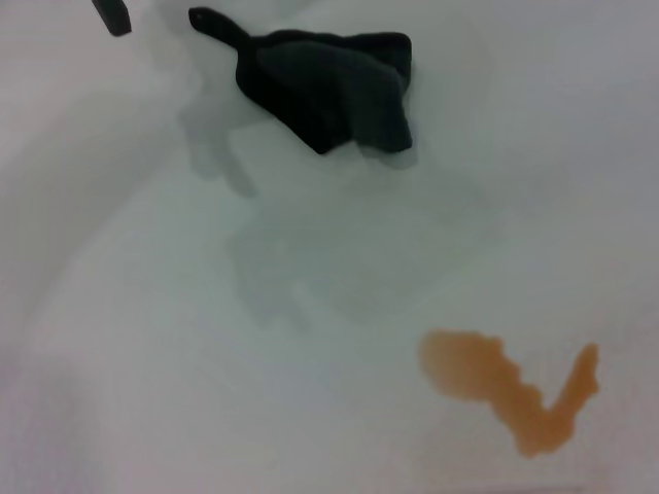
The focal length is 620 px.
Of the point at (282,474) and the rag at (331,86), the one sitting further away is the rag at (331,86).
The point at (315,148) lies at roughly 34 centimeters from the camera.
Measured in 3D, the distance from the rag at (331,86) to the point at (464,393) is 17 centimeters.
Ranking the point at (133,87) and the point at (464,393) by depth, the farther comes out as the point at (133,87).
The point at (290,213) is at a depth of 32 centimeters.
Of the point at (243,152) and the point at (243,426), the camera is farther from the point at (243,152).
